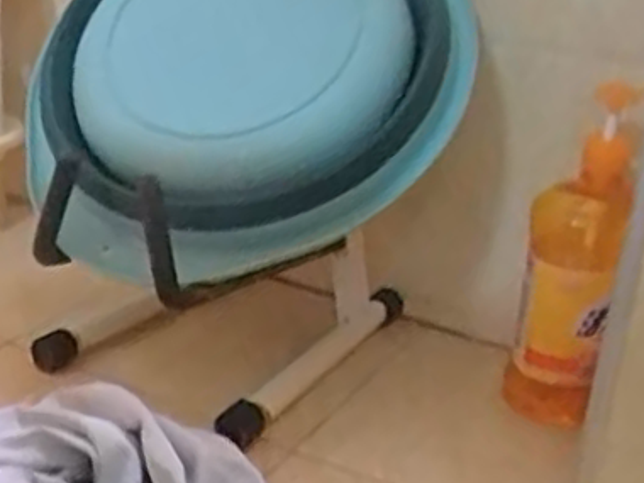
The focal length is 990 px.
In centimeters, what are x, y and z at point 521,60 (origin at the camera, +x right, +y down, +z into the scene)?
(17.2, -15.7, 87.0)

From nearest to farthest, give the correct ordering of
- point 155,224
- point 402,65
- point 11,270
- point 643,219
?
point 643,219
point 155,224
point 402,65
point 11,270

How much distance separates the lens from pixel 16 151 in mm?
1112

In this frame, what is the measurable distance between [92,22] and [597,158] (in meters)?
0.428

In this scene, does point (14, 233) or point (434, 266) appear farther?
point (14, 233)

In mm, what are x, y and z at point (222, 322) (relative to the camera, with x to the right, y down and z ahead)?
(-100, 82, 999)

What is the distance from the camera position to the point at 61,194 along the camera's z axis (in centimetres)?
73.5

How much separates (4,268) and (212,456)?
0.537m

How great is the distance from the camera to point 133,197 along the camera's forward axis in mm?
731

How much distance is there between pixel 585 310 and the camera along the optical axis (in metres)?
0.792

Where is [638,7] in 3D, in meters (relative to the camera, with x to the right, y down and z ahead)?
(0.232, -0.172, 0.743)

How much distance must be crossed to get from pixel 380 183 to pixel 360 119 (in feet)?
0.208

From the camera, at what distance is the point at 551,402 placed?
847 millimetres

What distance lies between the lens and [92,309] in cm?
106.3

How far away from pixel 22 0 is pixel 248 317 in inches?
17.58

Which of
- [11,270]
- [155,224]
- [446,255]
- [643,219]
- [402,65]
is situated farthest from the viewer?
[11,270]

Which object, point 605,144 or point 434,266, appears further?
point 434,266

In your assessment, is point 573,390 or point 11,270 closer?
point 573,390

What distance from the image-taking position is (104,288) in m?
1.067

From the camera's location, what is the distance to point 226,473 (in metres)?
0.659

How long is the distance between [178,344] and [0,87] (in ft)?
1.189

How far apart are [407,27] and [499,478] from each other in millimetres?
353

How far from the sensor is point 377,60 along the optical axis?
0.780 metres
